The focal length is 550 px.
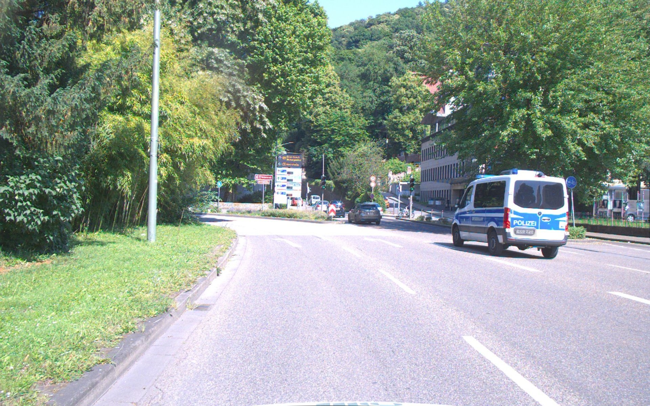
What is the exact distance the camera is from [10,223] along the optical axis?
9882 mm

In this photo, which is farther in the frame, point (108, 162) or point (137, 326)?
point (108, 162)

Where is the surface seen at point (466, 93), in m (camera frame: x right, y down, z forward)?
(7.16, -5.31, 28.79)

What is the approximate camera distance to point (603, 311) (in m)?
7.74

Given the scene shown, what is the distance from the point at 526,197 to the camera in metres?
16.1

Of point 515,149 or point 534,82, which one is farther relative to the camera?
point 515,149

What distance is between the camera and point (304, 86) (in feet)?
197

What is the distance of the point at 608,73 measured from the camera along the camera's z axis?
1092 inches

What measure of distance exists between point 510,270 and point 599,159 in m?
18.8

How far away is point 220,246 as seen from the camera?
51.5 feet

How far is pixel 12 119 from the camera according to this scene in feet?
29.1

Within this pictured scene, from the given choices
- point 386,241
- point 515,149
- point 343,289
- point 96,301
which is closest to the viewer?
point 96,301

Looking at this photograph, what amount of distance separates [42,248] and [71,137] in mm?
2370

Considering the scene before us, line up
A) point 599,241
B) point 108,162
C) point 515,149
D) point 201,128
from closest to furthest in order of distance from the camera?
point 108,162, point 201,128, point 599,241, point 515,149

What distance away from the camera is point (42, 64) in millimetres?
9869

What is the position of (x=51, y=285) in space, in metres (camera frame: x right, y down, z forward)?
(-4.06, 1.19, 7.96)

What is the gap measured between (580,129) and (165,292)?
24.2 meters

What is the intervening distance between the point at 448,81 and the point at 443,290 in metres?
21.9

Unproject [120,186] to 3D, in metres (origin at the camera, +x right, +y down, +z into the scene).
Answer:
(-6.18, -0.36, 16.06)

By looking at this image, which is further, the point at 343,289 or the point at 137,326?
the point at 343,289

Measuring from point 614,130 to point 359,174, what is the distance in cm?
3870

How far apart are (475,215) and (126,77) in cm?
1138

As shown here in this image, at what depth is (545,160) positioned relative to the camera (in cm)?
2951
